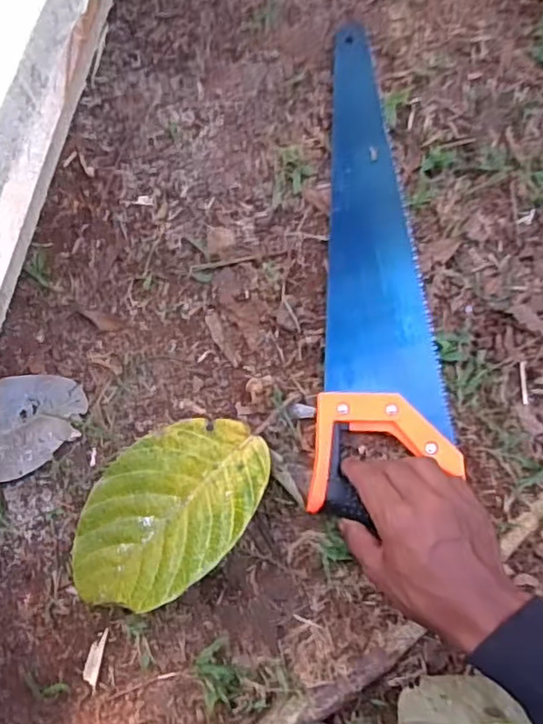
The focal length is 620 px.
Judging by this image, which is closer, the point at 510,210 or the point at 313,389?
the point at 313,389

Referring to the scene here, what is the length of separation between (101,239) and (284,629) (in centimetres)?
37.5

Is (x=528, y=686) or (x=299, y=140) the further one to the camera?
(x=299, y=140)

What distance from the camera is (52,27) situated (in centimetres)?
47.1

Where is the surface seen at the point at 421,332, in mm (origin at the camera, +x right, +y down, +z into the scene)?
(117, -18, 562)

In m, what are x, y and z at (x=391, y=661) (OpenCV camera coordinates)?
(0.095, 0.247, 0.510)

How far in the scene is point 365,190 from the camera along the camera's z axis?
594 mm

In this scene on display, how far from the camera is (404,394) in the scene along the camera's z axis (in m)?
0.551

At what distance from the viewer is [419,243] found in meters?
0.595

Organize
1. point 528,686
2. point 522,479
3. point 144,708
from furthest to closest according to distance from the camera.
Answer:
1. point 522,479
2. point 144,708
3. point 528,686

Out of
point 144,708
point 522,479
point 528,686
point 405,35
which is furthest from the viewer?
point 405,35

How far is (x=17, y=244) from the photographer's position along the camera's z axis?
20.34 inches

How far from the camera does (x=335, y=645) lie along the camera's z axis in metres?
0.508

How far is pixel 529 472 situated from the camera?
1.865 ft

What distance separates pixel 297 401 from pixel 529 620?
9.20 inches

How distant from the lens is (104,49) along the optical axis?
601 millimetres

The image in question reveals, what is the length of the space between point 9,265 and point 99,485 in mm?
200

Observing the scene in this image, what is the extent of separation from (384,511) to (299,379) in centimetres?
14.8

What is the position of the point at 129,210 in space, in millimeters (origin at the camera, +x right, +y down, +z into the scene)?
(-133, -133, 573)

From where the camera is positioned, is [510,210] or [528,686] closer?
[528,686]

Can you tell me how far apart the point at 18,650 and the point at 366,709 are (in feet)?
0.987

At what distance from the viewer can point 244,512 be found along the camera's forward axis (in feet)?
1.596

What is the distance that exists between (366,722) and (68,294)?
449 mm
